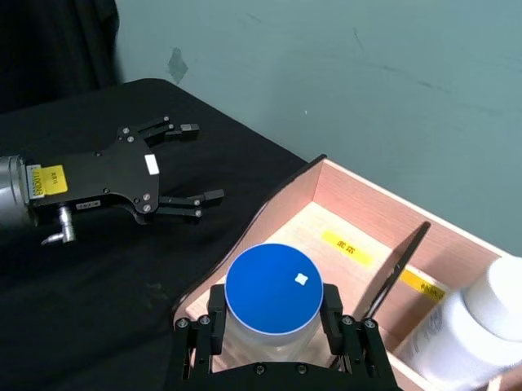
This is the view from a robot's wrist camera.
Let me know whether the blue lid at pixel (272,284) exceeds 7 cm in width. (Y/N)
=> N
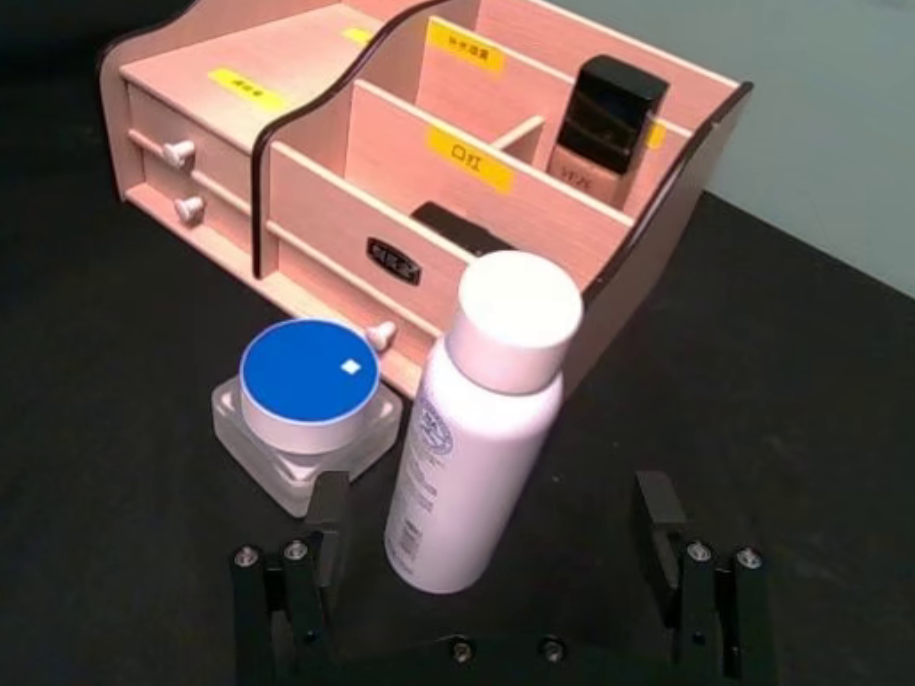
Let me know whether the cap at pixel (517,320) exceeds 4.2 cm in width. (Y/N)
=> N
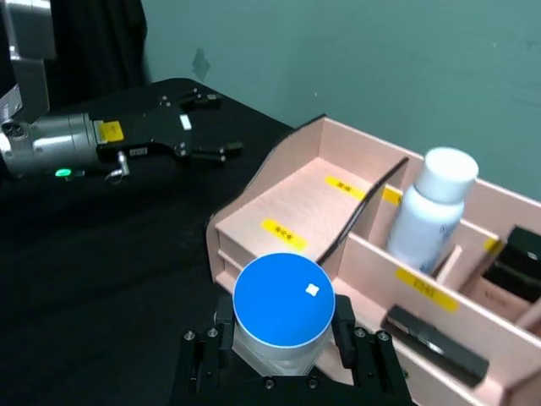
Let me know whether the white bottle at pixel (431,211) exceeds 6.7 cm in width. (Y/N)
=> N
